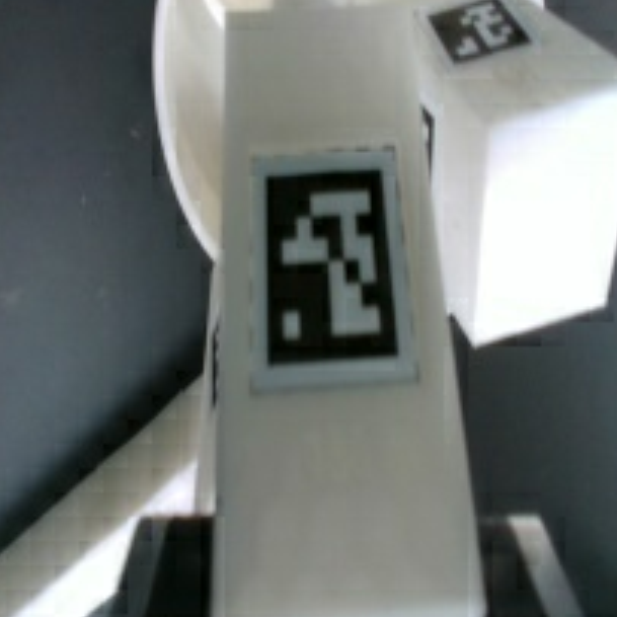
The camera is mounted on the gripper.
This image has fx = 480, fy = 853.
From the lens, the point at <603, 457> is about 31.4 centimetres away.
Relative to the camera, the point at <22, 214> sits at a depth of 19.1 centimetres.
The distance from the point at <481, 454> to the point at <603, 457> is 8.9 centimetres.
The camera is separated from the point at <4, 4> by 16.3 centimetres.
